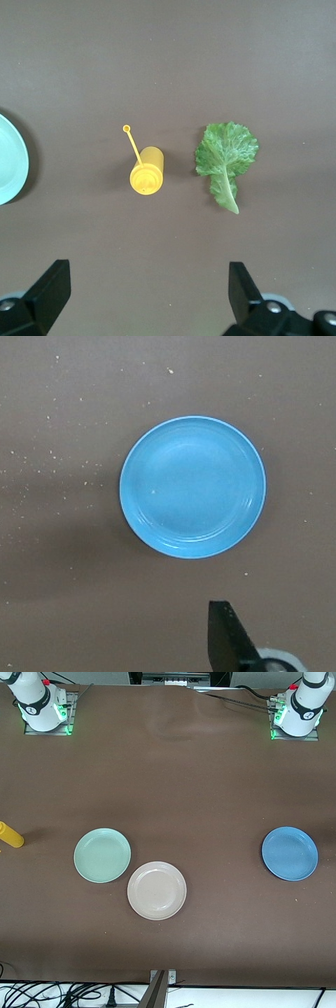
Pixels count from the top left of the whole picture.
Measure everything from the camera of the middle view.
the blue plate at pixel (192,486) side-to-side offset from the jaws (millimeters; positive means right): +116
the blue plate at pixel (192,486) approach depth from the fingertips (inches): 15.9
